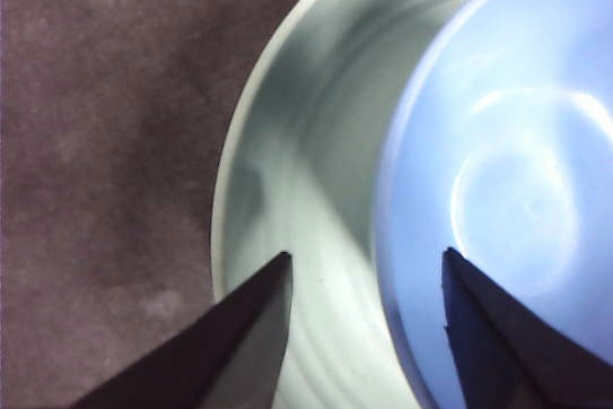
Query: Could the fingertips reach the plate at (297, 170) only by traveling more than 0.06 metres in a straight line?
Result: no
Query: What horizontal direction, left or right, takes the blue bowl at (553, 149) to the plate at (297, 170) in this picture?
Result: left
